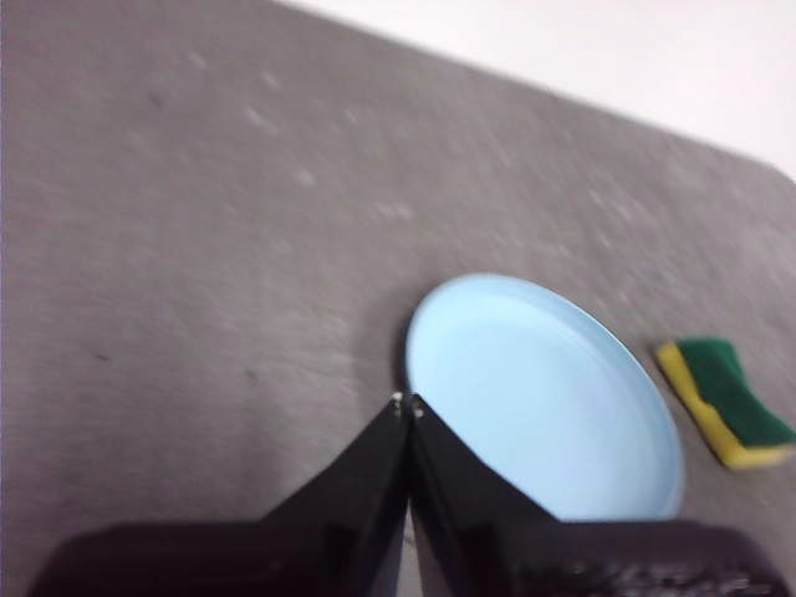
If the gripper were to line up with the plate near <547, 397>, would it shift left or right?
Hmm, right.
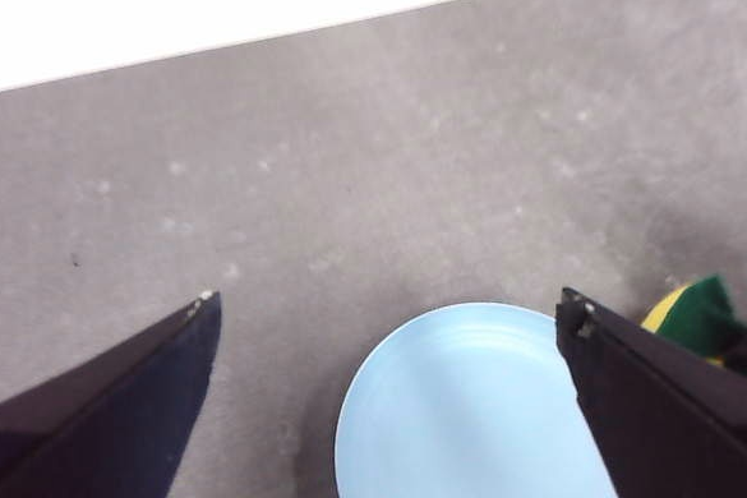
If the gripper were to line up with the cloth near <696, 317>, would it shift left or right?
Hmm, right.
